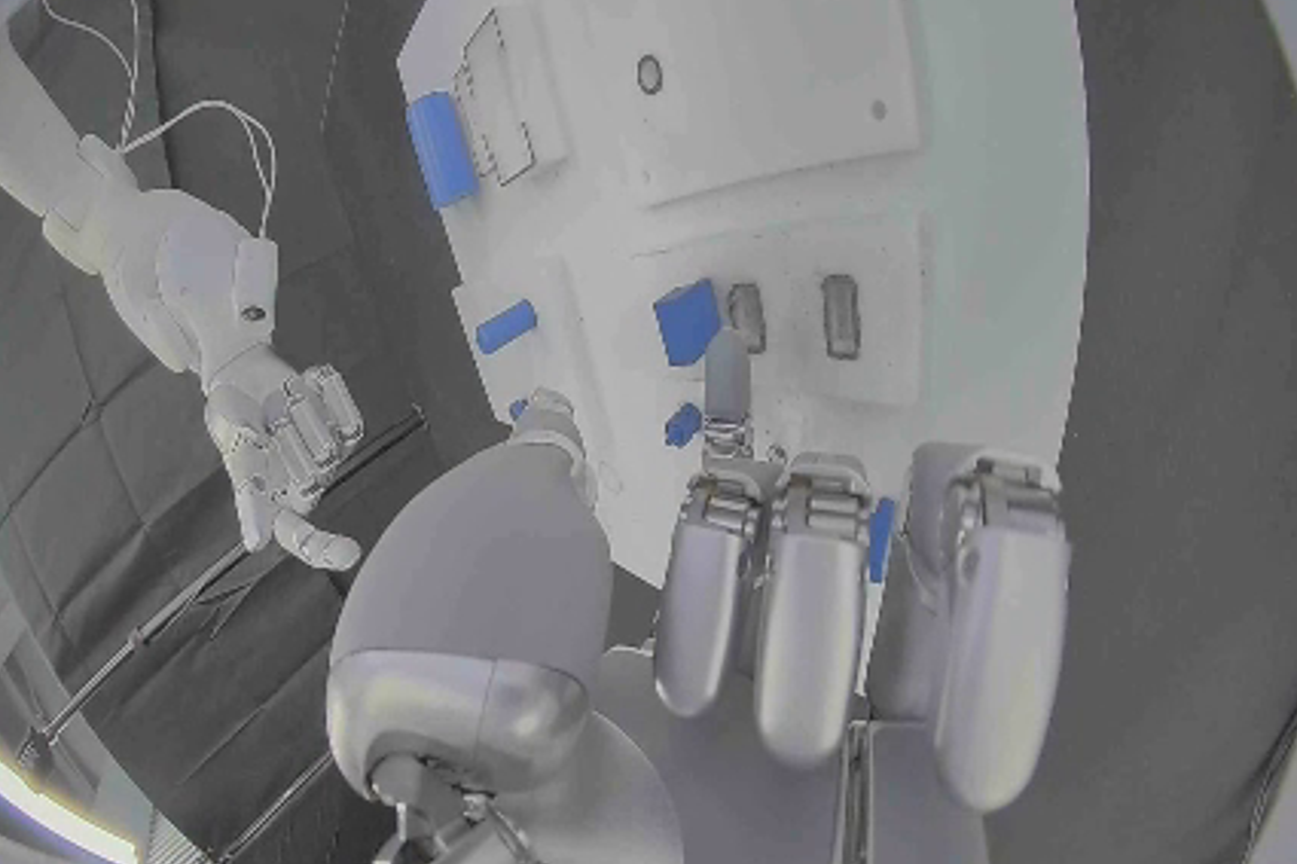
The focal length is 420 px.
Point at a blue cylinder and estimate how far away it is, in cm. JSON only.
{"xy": [440, 148], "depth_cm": 21.5}
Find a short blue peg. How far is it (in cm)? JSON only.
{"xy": [691, 322], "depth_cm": 14.2}
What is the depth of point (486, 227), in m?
0.26
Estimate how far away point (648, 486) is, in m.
0.24
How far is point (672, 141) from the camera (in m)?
0.13
